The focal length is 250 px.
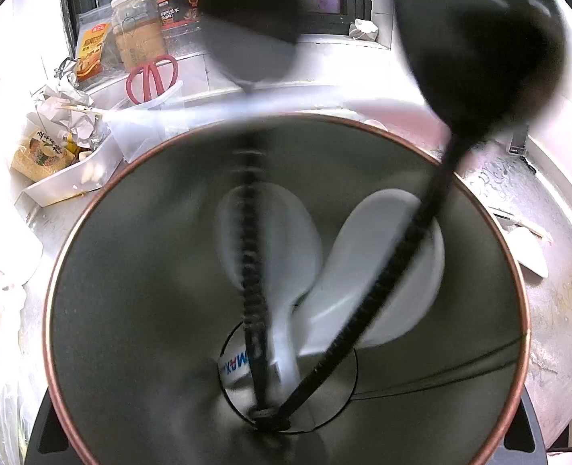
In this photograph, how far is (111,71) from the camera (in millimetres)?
279

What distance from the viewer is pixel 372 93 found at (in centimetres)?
36.0

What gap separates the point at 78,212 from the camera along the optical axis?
25.2cm

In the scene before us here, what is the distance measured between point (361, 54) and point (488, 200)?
292mm

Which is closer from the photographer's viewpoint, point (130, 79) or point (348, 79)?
point (130, 79)

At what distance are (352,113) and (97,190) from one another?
0.418m

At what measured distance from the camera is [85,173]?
25.0 centimetres

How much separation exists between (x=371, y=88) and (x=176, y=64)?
0.317 metres

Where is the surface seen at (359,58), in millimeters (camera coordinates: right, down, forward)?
(120, -285, 317)

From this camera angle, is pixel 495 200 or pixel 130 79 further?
pixel 130 79

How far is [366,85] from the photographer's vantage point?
0.351 metres

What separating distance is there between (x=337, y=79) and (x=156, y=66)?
0.289 m

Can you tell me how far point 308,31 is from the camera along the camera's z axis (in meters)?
0.346

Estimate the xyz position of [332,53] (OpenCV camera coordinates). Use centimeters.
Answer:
(7.3, -28.3, 31.1)

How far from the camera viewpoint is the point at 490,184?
0.260m

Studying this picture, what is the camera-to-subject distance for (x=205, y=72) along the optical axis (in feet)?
1.014
